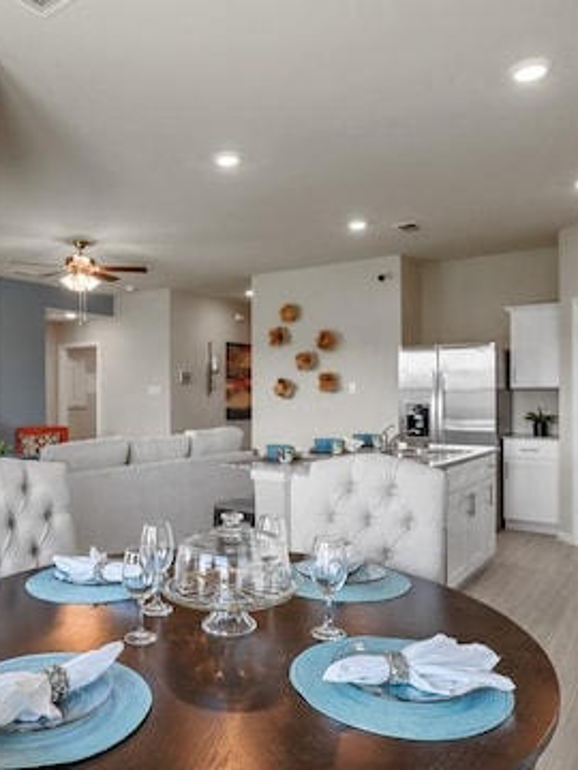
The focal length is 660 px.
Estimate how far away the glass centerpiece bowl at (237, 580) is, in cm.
135.0
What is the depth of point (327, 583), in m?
1.311
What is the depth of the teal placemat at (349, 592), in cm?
157.1
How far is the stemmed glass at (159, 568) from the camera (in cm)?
138.4
